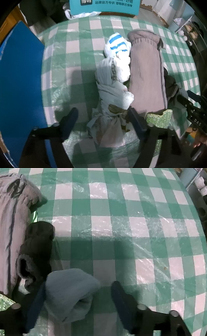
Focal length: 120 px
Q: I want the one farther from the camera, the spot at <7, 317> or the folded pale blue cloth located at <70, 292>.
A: the folded pale blue cloth located at <70, 292>
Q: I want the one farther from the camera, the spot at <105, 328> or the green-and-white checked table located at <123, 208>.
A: the green-and-white checked table located at <123, 208>
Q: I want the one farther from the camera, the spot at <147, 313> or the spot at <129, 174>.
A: the spot at <129, 174>
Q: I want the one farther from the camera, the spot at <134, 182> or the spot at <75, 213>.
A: the spot at <134, 182>
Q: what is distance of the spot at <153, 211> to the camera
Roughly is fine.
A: 19 cm
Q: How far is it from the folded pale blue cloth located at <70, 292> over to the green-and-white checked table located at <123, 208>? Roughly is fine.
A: 15 cm
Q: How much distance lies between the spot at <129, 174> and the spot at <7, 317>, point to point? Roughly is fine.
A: 28 cm
